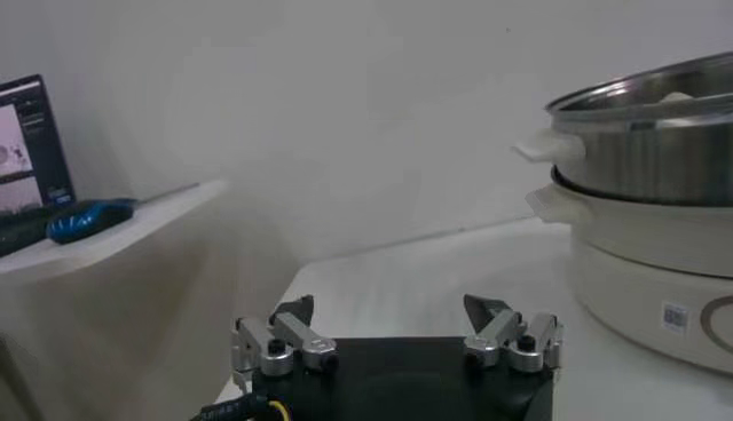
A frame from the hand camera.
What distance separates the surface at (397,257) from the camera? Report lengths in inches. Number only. 26.4
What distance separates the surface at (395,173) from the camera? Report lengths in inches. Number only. 27.2
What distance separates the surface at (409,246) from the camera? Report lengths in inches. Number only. 27.6
